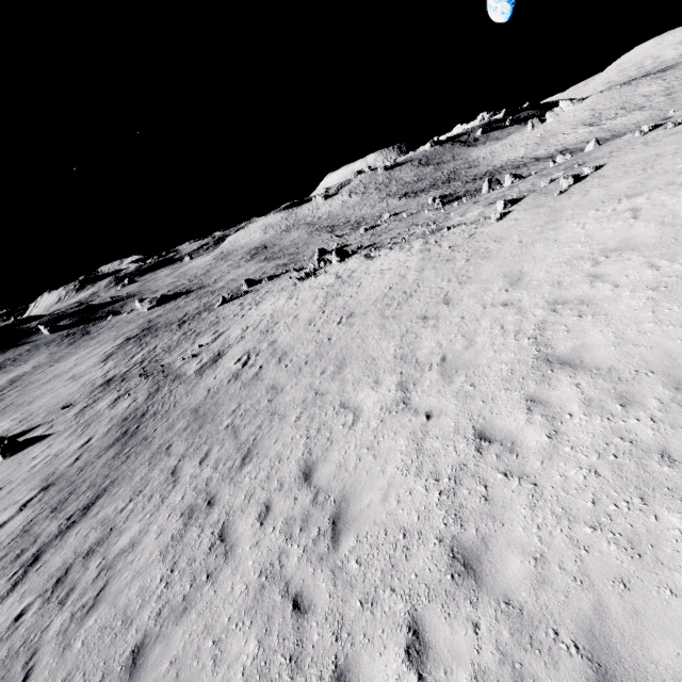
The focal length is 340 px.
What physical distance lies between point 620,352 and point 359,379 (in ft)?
20.1

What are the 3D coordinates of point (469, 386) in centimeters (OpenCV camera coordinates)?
(283, 100, 751)

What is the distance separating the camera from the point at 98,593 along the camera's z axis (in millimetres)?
7570

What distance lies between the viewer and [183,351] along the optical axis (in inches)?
1020

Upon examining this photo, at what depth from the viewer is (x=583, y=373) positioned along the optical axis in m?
6.16

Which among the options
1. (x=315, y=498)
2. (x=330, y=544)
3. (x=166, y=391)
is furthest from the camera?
(x=166, y=391)

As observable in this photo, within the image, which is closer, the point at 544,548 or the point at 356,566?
the point at 544,548

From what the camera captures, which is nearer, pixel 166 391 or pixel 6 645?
pixel 6 645

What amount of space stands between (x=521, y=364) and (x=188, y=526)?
849 centimetres

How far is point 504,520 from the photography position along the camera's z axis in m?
4.88

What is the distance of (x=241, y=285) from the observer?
49750 mm

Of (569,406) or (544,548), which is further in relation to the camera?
(569,406)

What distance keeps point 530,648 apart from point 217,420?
10953 mm

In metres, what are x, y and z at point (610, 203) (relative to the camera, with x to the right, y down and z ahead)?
(8.33, -4.27, 10.56)

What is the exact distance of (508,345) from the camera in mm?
7895

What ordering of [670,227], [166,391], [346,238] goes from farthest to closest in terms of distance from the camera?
1. [346,238]
2. [166,391]
3. [670,227]

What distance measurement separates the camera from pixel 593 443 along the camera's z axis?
5.07 meters

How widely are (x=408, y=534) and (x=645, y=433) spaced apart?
3.73m

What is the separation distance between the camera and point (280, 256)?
65062 mm

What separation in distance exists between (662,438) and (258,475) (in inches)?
309

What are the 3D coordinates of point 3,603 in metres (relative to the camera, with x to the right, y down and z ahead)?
(-8.45, 6.58, 8.55)

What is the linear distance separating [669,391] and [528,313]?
3.68 m

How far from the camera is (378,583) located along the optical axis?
5047mm
